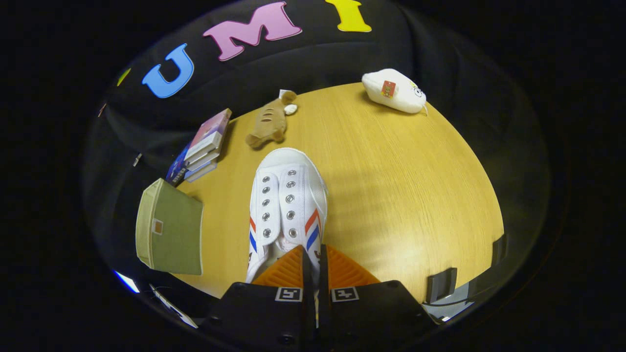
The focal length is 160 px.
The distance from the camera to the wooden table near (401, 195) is 10 inches.
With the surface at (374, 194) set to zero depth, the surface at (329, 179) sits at 2 inches.
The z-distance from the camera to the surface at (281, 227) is 6 inches.
